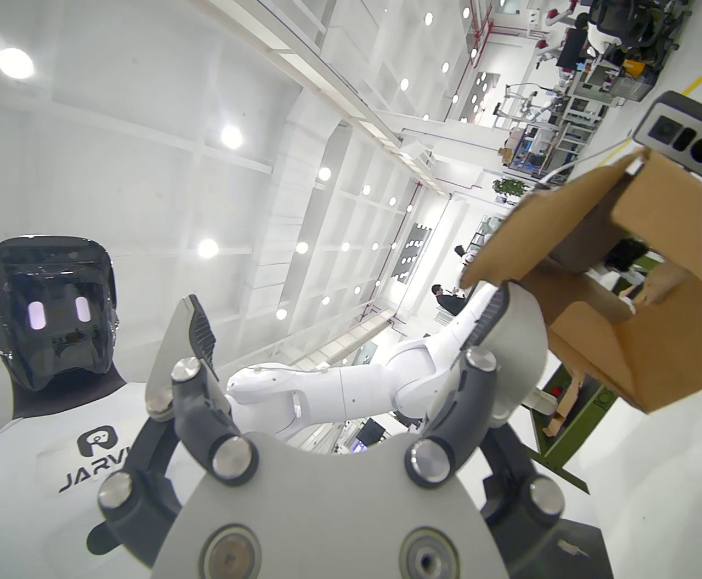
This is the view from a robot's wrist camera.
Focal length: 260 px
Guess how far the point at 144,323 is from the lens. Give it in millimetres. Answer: Around 3572 mm.
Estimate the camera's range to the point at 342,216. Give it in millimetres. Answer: Around 4967 mm.
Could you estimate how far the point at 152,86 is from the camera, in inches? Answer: Around 99.5 in.
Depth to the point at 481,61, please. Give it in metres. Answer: Around 4.341 m.
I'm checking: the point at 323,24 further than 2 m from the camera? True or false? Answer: True.
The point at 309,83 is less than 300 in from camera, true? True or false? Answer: True.
